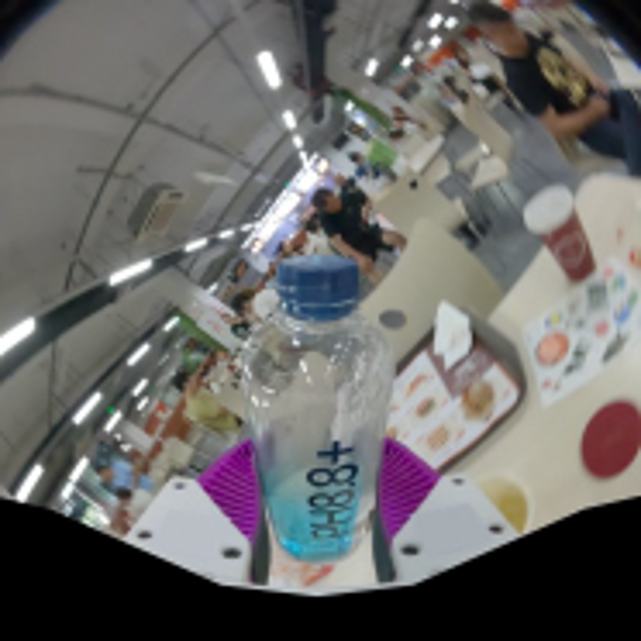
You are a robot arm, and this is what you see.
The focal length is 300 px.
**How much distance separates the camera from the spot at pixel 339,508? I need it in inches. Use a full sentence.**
In this image, the depth of the spot at pixel 339,508 is roughly 4.0in.

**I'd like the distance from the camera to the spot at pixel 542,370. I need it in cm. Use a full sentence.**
The spot at pixel 542,370 lies at roughly 31.3cm from the camera.

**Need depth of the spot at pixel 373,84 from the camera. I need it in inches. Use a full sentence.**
In this image, the depth of the spot at pixel 373,84 is roughly 197.9in.

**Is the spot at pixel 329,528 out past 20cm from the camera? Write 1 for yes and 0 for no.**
0

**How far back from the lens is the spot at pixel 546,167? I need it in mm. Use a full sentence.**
Relative to the camera, the spot at pixel 546,167 sits at a depth of 1695mm.

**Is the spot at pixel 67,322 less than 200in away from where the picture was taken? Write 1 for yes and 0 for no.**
1

